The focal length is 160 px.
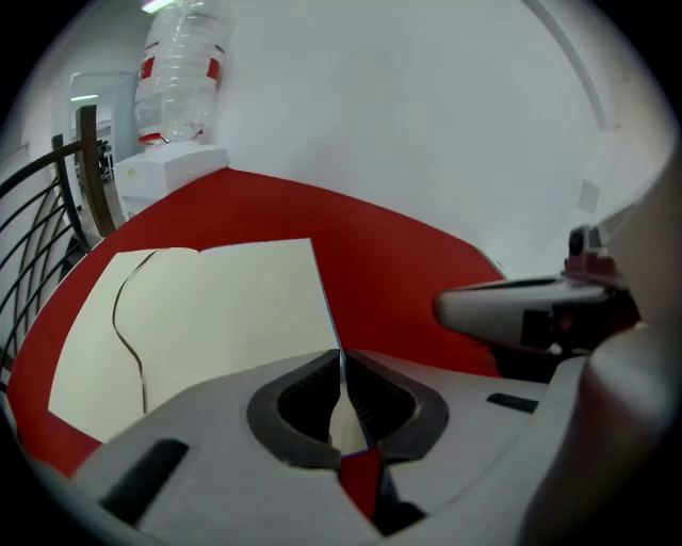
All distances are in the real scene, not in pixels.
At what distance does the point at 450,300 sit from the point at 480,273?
486 millimetres

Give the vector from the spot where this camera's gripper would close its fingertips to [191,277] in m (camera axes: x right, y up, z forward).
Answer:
(-0.174, 0.047, 0.030)

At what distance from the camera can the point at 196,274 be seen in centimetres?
14.4

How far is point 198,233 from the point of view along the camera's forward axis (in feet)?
0.656

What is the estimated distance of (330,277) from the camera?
22.3 cm

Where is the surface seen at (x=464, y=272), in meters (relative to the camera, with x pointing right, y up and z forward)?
(0.333, -0.001, 0.376)

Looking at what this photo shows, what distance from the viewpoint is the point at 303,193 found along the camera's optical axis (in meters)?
0.438

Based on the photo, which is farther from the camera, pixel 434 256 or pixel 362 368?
pixel 434 256

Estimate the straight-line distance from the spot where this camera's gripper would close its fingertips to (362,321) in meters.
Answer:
0.077

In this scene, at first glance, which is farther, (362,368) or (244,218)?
(244,218)

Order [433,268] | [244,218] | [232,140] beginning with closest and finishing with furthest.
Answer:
[244,218] → [433,268] → [232,140]

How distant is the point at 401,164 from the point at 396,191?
0.311 ft

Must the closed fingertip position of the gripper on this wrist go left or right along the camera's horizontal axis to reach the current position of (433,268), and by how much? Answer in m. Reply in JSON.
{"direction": "right", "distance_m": 0.200}

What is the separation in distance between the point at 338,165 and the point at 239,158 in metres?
0.354

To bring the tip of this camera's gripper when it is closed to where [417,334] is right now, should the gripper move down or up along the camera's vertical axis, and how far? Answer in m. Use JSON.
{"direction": "down", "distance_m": 0.028}

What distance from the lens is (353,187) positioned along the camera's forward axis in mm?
529

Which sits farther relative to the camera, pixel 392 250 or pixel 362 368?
pixel 392 250

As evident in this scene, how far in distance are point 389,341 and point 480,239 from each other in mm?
808

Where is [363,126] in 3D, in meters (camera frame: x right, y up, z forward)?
(0.070, 0.454, 0.397)

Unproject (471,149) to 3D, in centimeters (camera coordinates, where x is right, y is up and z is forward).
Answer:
(46.8, 44.1, 39.9)

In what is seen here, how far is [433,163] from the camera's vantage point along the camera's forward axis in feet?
1.490

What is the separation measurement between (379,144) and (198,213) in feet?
1.745

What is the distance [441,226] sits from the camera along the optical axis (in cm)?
60.9

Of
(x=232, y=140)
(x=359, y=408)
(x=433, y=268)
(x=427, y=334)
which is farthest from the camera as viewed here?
(x=232, y=140)

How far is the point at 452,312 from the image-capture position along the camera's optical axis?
0.085 meters

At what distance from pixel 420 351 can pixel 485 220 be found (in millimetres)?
763

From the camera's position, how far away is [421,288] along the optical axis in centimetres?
26.7
